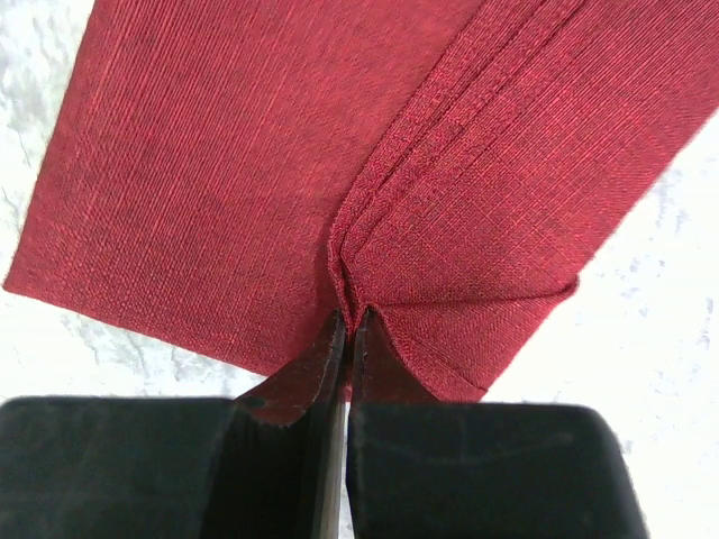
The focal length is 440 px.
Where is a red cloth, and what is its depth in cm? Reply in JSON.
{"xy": [463, 145], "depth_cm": 14.4}
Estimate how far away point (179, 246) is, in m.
0.14
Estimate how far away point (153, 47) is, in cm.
12.2
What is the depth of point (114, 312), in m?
0.14
